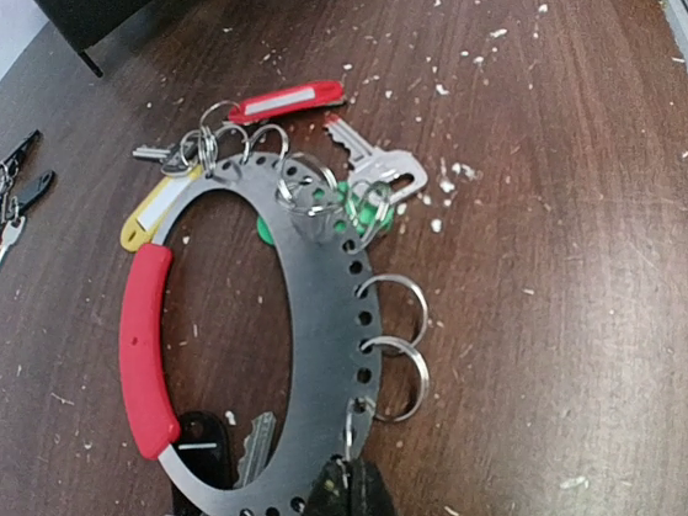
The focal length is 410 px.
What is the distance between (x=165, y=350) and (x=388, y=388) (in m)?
0.081

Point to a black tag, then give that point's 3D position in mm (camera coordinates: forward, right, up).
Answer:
(206,445), at (116, -43, -58)

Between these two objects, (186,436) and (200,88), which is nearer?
(186,436)

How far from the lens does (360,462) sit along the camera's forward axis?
0.088 meters

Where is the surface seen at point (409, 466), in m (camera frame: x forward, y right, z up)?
(0.100, 0.017, -0.055)

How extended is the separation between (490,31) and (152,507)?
23.3cm

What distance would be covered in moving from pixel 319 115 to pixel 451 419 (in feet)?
0.409

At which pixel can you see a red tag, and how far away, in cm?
(287,100), 16.1 cm

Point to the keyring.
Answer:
[325,328]

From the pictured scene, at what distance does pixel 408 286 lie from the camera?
0.122m

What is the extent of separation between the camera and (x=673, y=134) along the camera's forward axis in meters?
0.116

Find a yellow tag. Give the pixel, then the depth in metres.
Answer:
[158, 211], 0.164 metres

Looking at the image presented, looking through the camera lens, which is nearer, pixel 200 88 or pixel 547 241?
pixel 547 241

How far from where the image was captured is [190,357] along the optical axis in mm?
133

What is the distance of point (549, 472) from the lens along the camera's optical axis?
8.9cm

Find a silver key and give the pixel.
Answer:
(377, 168)

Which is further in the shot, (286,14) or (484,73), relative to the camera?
(286,14)

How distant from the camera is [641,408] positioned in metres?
0.087

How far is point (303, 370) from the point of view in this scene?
11.6 centimetres

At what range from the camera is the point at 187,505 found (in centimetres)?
10.8

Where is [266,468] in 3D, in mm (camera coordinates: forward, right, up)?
(106, -22, -60)

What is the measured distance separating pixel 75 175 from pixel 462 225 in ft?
0.703
